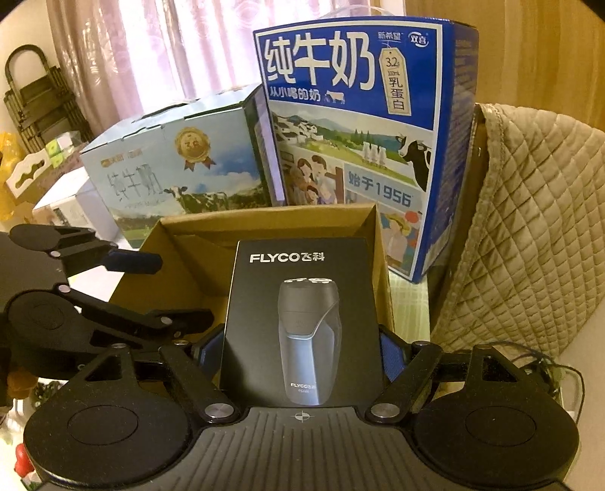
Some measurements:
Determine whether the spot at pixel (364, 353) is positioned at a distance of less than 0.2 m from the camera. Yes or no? yes
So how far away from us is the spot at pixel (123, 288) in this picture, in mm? 207
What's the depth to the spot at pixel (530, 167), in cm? 26.4
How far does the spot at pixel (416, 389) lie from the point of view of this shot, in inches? 2.5
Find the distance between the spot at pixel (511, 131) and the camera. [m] 0.236
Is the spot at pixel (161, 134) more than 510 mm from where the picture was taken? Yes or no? no
